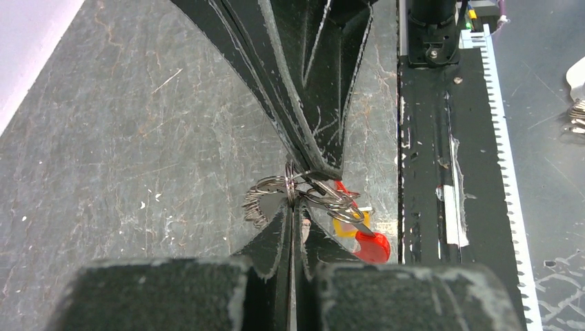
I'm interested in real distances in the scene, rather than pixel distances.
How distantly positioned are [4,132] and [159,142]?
0.34 meters

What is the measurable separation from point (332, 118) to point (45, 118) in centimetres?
64.2

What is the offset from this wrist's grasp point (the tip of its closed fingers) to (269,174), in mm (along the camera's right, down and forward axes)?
(-36, -8, 260)

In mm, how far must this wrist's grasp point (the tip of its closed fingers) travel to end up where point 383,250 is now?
60

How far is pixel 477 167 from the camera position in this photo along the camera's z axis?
35.7 centimetres

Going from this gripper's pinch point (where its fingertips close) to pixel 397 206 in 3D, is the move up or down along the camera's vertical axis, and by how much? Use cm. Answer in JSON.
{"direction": "down", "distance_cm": 3.0}

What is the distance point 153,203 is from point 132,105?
202mm

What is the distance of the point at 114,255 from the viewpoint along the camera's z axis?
401 mm

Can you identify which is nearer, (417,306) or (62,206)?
(417,306)

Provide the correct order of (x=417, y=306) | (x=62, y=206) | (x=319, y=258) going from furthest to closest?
(x=62, y=206) > (x=319, y=258) > (x=417, y=306)

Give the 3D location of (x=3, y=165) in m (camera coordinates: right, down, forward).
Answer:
(-0.511, -0.002, 0.514)

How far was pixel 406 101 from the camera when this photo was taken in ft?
1.37

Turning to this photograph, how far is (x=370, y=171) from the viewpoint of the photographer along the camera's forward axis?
0.38 metres

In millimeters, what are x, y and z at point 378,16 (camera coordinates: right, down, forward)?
(136, -251, 497)

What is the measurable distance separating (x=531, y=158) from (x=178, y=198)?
1.492 ft

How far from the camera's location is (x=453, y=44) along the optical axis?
1.408 ft

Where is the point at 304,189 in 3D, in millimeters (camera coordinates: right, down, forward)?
(4, 11, 146)

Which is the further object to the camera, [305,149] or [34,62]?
[34,62]

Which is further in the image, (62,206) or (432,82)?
(62,206)

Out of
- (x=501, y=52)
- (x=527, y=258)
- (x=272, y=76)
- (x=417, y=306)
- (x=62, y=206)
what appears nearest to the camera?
(x=417, y=306)

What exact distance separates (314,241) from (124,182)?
0.45m

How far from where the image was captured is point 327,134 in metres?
0.12

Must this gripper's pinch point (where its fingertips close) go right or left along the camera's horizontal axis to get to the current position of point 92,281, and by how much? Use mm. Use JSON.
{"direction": "left", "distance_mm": 20}

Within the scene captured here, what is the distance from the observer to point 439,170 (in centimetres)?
36.7

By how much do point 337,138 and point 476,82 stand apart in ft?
1.26

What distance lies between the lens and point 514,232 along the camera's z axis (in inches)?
12.63

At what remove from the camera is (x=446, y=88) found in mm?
412
